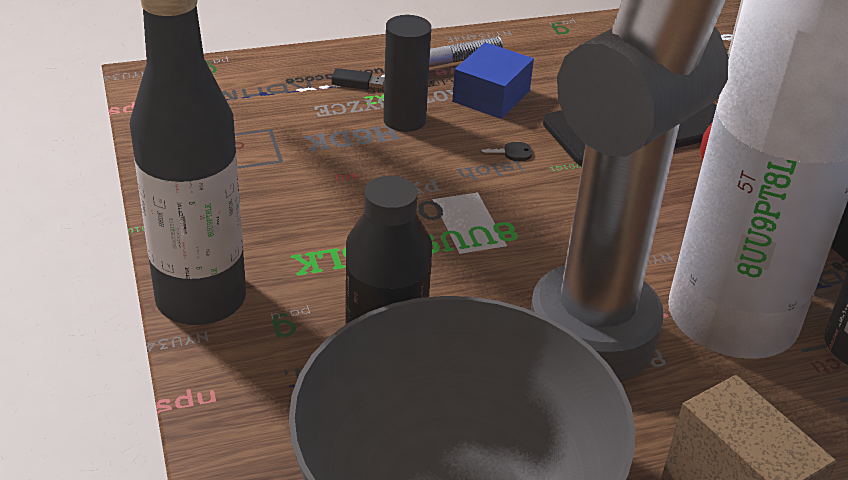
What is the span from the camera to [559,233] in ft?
2.670

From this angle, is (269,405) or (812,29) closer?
(812,29)

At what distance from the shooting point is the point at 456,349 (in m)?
0.667

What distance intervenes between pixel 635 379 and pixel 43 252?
1520 millimetres

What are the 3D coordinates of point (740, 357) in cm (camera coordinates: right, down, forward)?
(20.4, 7.6, 72.3)

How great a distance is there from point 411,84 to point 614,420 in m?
0.365

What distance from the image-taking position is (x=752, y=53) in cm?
61.1

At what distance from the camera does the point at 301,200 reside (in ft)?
2.722

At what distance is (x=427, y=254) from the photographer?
65.1 cm

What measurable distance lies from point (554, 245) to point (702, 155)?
5.81 inches

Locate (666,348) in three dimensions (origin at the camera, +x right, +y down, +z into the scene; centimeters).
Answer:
(15.7, 7.0, 72.7)

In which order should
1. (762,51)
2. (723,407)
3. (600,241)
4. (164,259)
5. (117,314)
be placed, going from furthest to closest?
(117,314)
(164,259)
(600,241)
(762,51)
(723,407)

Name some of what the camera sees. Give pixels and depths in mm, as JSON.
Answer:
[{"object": "block", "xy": [492, 80], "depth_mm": 912}, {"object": "cylinder", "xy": [406, 72], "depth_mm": 870}]

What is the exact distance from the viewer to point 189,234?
2.217 ft

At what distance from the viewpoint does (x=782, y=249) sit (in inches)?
26.19

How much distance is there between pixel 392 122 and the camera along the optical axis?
0.903 m

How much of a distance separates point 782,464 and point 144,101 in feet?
1.279

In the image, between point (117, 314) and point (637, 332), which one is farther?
point (117, 314)
